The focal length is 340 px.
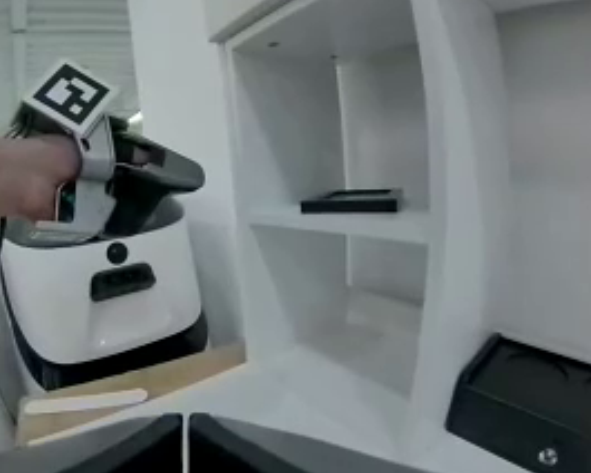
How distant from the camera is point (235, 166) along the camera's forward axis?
1.544 feet

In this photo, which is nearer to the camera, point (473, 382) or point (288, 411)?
point (473, 382)

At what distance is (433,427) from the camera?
37.0 centimetres

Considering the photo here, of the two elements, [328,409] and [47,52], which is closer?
[328,409]

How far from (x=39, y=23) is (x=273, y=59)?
2.744m

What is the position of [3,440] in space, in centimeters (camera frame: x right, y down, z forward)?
(-69.4, 52.2, 54.4)

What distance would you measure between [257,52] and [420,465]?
550 mm

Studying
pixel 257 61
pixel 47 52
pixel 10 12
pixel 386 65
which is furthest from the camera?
pixel 47 52

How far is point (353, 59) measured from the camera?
0.541 meters

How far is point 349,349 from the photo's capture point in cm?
56.7

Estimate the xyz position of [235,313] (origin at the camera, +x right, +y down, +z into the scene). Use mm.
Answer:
(-181, 240, 1027)

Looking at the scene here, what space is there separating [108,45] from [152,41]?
2.024 meters

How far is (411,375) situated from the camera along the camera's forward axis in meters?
0.487

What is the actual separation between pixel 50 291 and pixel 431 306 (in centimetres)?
73.1

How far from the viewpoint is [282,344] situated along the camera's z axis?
0.560 metres

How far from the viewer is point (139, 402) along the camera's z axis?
1.722ft

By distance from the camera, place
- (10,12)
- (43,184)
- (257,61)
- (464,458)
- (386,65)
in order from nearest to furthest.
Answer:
(43,184) < (464,458) < (257,61) < (386,65) < (10,12)

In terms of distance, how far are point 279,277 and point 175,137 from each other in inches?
34.18

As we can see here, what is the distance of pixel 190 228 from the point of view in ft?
3.841

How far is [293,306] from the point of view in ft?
1.847

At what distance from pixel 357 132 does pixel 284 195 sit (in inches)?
7.58

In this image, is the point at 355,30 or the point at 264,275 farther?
the point at 264,275

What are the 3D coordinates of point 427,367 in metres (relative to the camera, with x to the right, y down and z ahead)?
(0.130, 0.121, 0.319)
